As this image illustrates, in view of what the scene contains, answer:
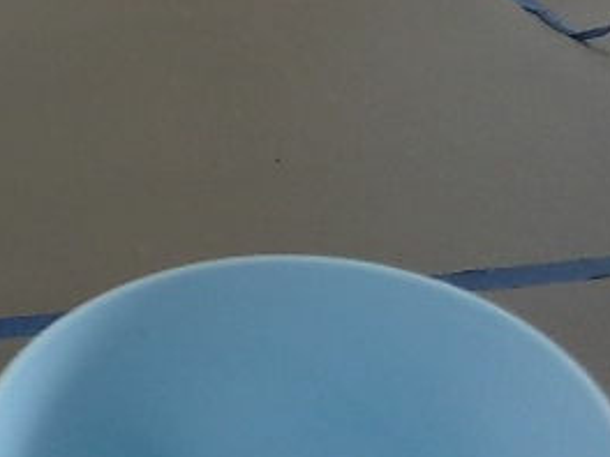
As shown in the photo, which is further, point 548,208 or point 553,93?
point 553,93

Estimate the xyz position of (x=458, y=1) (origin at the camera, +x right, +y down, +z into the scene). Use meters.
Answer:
(0.073, -0.109, 0.521)

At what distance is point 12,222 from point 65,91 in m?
0.106

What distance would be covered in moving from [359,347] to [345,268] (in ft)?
0.047

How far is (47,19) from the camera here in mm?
506

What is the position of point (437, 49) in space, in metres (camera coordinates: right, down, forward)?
(0.056, -0.076, 0.466)

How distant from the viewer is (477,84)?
0.435 meters

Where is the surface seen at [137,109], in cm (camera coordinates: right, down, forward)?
(-6.5, -4.6, 41.6)

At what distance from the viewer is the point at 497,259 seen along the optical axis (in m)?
0.327

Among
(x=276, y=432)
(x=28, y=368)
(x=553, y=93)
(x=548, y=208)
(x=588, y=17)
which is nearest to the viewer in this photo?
(x=28, y=368)

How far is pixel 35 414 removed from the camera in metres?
0.162

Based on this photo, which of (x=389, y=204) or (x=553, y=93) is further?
(x=553, y=93)

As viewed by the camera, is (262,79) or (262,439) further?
(262,79)

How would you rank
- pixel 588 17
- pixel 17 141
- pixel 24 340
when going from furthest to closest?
pixel 588 17 → pixel 17 141 → pixel 24 340

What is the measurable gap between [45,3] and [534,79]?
9.57 inches

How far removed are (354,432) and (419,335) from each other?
23 millimetres

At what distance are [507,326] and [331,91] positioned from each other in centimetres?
27.6

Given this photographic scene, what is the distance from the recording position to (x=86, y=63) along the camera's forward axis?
0.456 m

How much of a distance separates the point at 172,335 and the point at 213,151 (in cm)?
21.5

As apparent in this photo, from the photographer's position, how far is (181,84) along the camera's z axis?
43.6cm

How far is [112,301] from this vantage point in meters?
0.167

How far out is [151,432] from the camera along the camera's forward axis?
0.180 meters

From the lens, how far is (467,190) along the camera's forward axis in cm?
36.2
